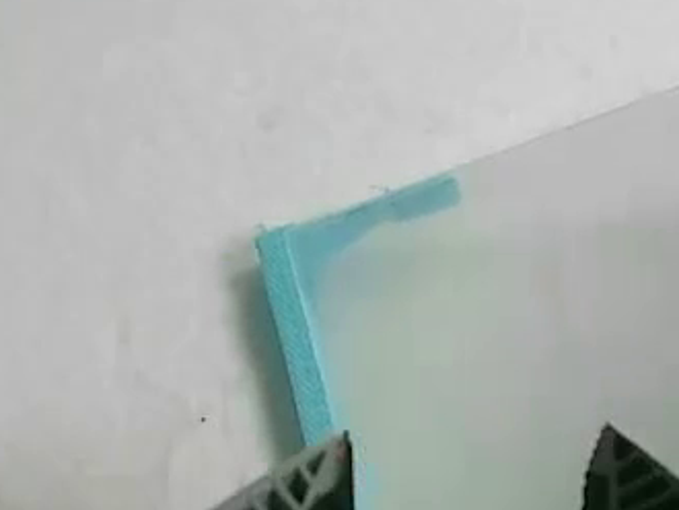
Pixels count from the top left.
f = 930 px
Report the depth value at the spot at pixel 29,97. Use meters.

about 0.327 meters

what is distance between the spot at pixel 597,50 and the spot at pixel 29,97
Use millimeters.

about 192 millimeters

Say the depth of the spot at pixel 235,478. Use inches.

about 10.5 inches

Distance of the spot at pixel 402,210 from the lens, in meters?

about 0.290 meters

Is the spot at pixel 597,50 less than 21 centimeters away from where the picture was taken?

nope

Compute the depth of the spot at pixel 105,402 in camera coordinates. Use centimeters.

about 28.2 centimeters

